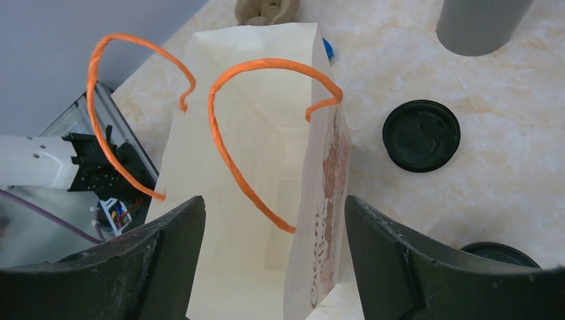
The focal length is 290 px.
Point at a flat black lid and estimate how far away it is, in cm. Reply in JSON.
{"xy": [421, 135], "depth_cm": 38.0}
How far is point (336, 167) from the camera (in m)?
0.336
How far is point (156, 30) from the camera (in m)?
0.679
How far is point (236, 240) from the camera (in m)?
0.342
